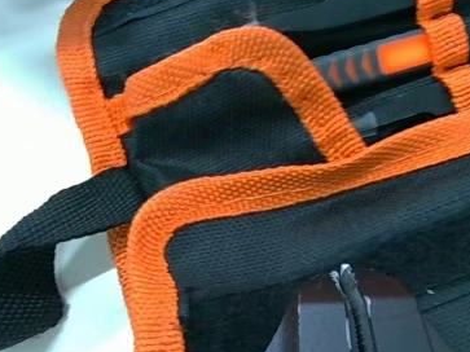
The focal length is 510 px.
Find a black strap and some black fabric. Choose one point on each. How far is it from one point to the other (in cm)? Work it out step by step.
Black strap: pixel (5, 303), depth: about 11.0 cm
Black fabric: pixel (233, 126), depth: about 12.3 cm
Gap in the image plane: about 6.4 cm
Depth gap = 12.3 - 11.0 = 1.3 cm
Total distance = sqrt(gap in the image plane^2 + depth gap^2) = sqrt(6.4^2 + 1.3^2) = 6.5 cm
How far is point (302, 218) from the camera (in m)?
0.11
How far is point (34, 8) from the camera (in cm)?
16.1
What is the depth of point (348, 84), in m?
0.13
